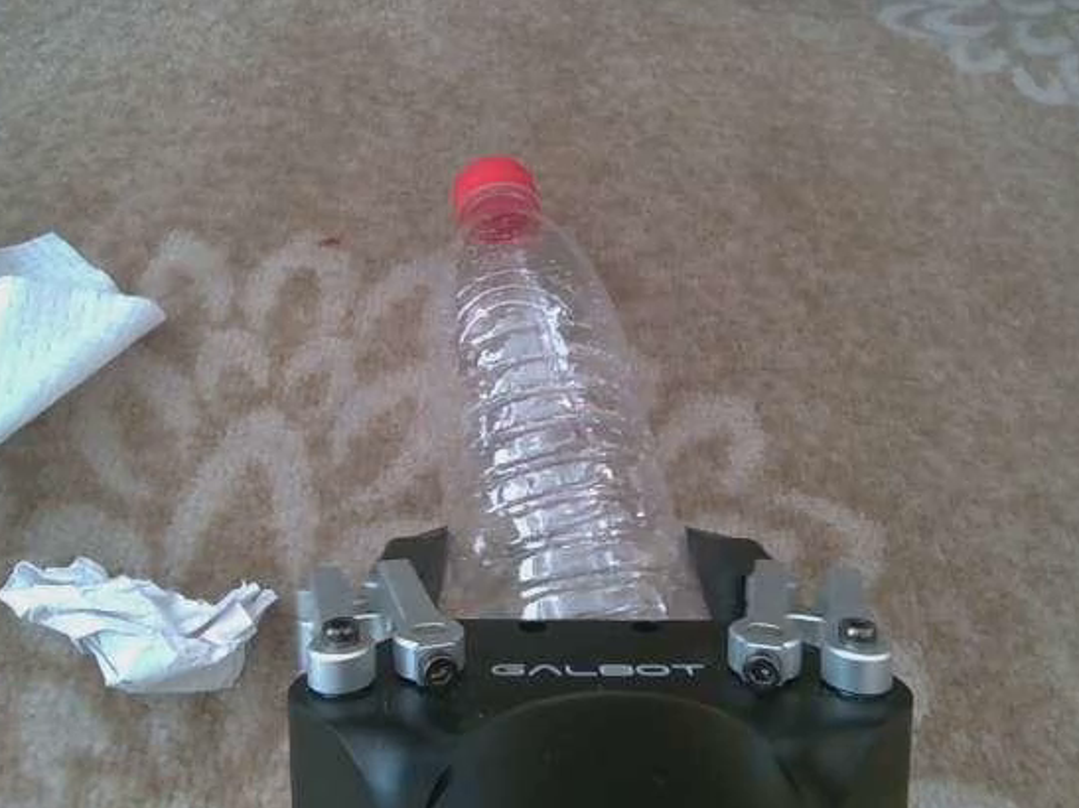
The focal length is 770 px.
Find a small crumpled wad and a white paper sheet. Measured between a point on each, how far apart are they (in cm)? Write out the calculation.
Small crumpled wad: pixel (131, 615), depth ≈ 19.4 cm
White paper sheet: pixel (2, 361), depth ≈ 23.2 cm
Difference in the image plane ≈ 8.8 cm
Depth difference = 23.2 - 19.4 = 3.8 cm
Distance = √(difference in the image plane² + depth difference²) = √(8.8² + 3.8²) = 9.6 cm
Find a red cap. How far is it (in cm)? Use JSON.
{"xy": [494, 182], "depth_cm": 29.4}
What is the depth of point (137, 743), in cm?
19.3
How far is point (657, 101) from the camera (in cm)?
40.8
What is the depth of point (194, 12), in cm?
40.3
